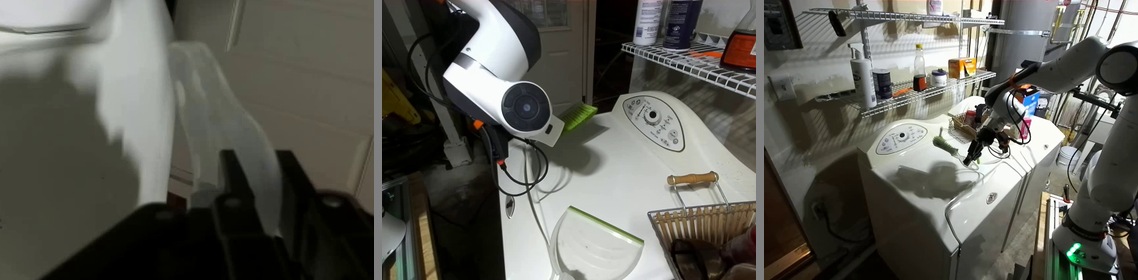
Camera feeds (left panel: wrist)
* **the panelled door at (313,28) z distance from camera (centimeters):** 147.5
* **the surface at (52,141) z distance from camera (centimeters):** 31.9
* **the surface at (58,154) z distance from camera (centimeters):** 32.8
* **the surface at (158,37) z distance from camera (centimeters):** 39.9
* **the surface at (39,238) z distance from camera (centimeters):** 33.5
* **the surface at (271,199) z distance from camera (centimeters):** 15.7
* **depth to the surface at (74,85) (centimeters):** 32.5
